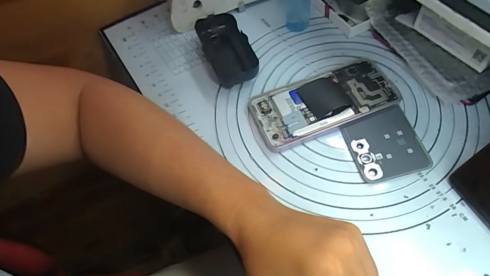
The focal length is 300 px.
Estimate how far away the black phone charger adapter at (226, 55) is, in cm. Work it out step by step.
Edge pixels: (209, 15), (243, 83)
True size across the line of sight ≈ 9.3 cm
Size in the image = √((243 - 209)² + (83 - 15)²) = 76 px
Distance from the camera = focal length · true size / size in the image = 300 · 9.3 / 76 = 36.7 cm
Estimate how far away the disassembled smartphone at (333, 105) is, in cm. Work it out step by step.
Edge pixels: (258, 129), (387, 78)
True size across the line of sight ≈ 15.6 cm
Size in the image = √((387 - 258)² + (129 - 78)²) = 139 px
Distance from the camera = focal length · true size / size in the image = 300 · 15.6 / 139 = 33.7 cm
